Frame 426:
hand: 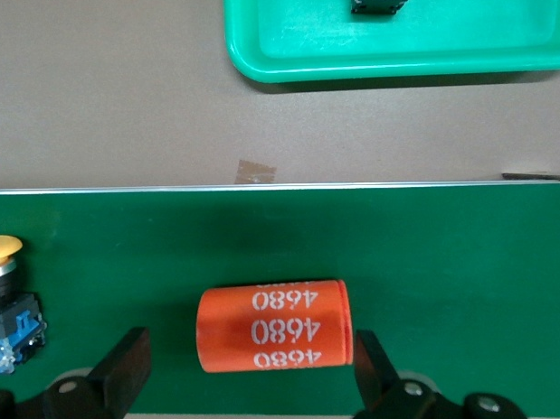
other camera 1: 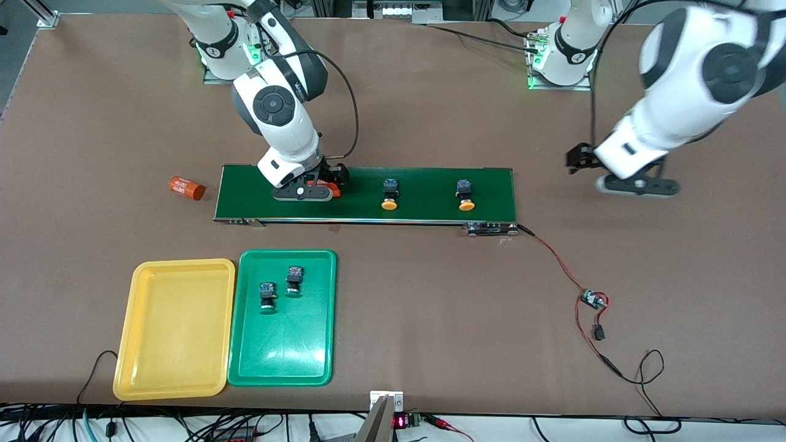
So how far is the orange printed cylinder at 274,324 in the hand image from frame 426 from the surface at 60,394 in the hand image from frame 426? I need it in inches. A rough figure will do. 4
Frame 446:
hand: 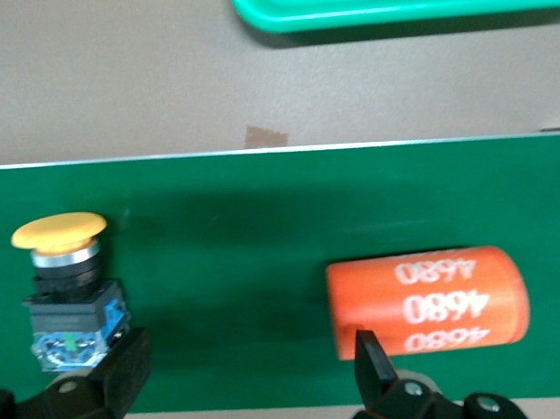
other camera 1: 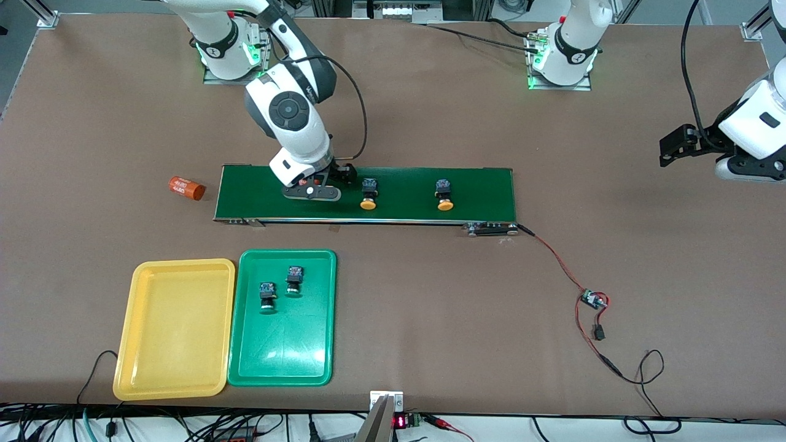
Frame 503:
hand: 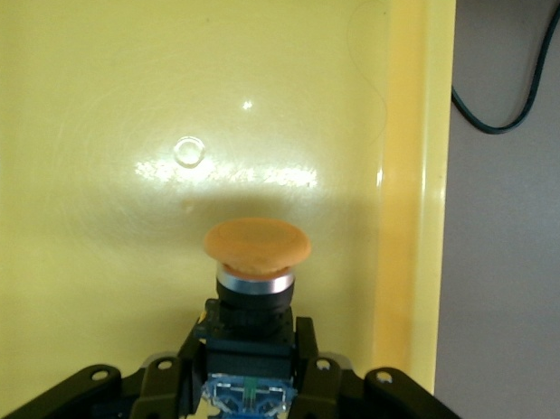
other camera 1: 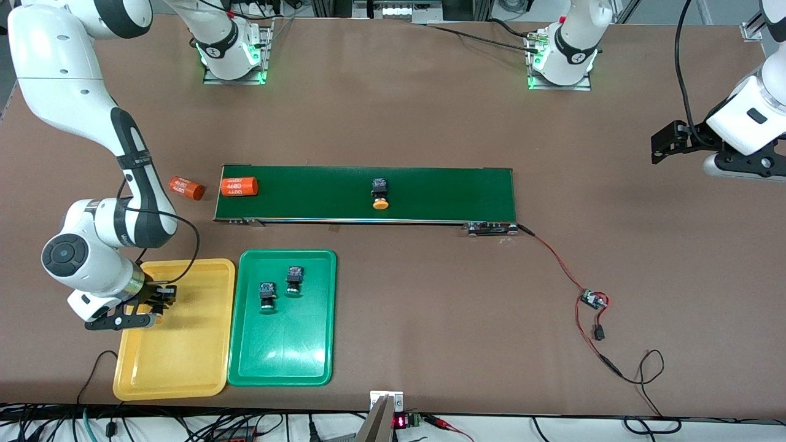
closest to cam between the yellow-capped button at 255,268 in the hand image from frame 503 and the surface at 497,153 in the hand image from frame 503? yellow-capped button at 255,268 in the hand image from frame 503
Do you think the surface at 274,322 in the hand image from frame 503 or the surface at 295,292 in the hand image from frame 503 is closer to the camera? surface at 274,322 in the hand image from frame 503
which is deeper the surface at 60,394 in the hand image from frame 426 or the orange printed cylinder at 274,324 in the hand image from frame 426 orange printed cylinder at 274,324 in the hand image from frame 426
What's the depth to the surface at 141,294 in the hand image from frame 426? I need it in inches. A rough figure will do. 9
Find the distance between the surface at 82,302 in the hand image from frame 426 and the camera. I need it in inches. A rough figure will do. 9
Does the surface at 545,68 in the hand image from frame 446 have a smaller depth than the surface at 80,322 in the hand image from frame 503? Nope
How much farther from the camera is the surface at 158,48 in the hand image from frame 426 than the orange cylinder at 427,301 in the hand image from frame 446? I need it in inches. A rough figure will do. 4
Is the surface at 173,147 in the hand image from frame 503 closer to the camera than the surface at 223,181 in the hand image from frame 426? Yep
